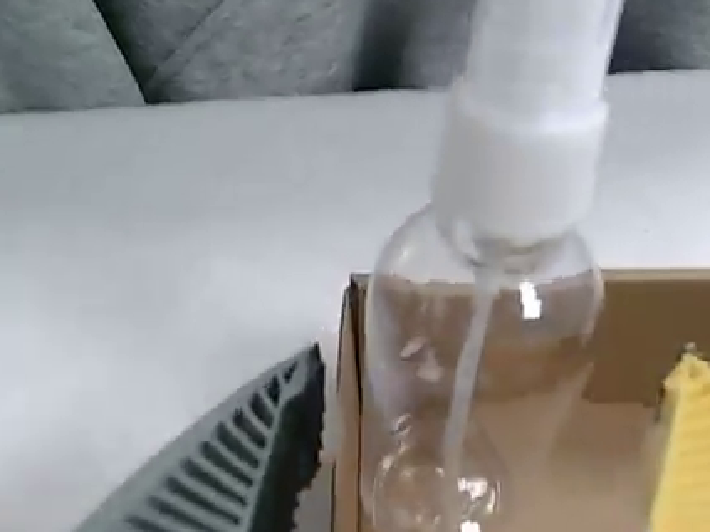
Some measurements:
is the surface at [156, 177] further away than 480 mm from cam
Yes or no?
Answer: no
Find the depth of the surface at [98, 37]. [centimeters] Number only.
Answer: 33.3
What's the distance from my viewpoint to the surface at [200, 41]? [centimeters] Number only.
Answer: 34.2
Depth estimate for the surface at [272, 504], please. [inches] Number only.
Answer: 4.0
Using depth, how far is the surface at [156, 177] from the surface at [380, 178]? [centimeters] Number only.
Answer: 9.1
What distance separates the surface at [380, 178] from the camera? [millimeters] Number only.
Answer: 296
